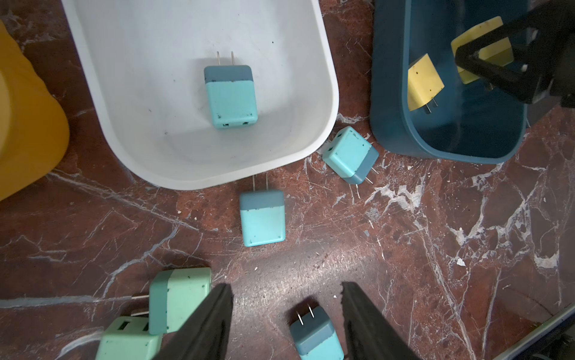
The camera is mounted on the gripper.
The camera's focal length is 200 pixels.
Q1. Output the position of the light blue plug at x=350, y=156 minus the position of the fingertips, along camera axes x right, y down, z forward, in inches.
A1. (2.6, -2.8, 4.4)

